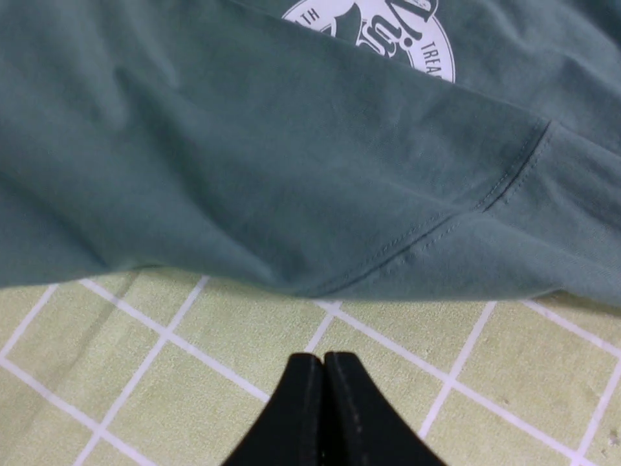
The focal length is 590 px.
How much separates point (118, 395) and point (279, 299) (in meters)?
0.07

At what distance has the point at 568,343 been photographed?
0.697 ft

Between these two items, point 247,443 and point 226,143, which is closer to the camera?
point 247,443

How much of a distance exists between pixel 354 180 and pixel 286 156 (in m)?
0.03

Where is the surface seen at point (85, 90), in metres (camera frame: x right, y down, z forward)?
(-0.089, -0.056, 0.233)

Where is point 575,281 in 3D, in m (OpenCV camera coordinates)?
(0.097, 0.018, 0.217)

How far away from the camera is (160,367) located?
0.21 meters

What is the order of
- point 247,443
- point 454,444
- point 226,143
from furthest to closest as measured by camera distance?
point 226,143
point 454,444
point 247,443

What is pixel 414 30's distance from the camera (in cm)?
24.8

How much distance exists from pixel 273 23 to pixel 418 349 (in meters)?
0.14

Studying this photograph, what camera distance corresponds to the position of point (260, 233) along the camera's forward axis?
0.22 metres

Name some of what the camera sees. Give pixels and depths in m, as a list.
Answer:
- round white chest logo (387, 32): 0.248 m

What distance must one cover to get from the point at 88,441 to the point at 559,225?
186 millimetres

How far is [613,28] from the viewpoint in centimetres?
24.8

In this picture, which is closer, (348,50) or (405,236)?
(405,236)

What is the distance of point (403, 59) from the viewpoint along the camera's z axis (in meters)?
0.24

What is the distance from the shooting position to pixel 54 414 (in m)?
0.20

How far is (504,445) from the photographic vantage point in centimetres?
20.1
